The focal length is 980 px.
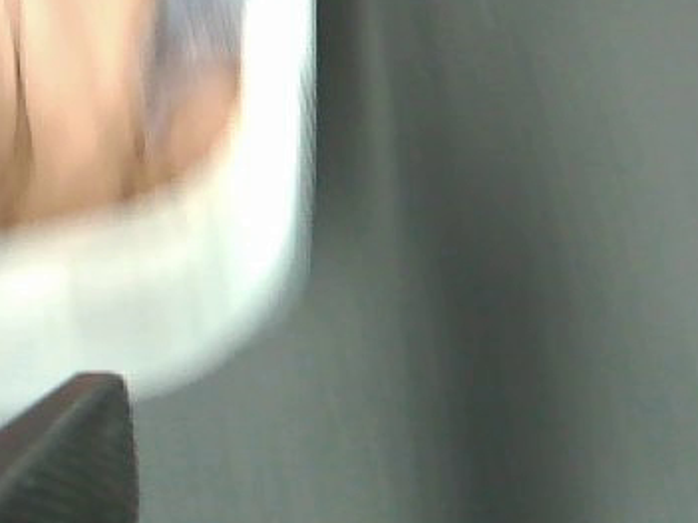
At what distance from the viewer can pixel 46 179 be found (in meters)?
0.35

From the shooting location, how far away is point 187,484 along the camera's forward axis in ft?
1.25

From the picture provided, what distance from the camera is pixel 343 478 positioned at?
0.38 metres

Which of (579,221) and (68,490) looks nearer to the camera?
(68,490)

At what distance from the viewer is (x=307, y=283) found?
1.285 feet

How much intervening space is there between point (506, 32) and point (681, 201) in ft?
0.33

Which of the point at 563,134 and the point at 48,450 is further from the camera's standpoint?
the point at 563,134

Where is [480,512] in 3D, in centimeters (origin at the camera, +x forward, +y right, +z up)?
(37.8, 5.0, -9.4)

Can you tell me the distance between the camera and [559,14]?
404 mm

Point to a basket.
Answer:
(66,317)

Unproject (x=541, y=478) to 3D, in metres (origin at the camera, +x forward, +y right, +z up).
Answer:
(0.379, 0.074, -0.083)

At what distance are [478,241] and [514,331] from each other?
3.8 cm

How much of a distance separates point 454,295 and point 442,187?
44mm

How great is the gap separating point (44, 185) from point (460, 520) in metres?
0.19

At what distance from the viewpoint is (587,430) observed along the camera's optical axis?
381mm

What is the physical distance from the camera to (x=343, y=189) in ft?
1.30

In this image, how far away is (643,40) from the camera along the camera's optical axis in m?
0.40
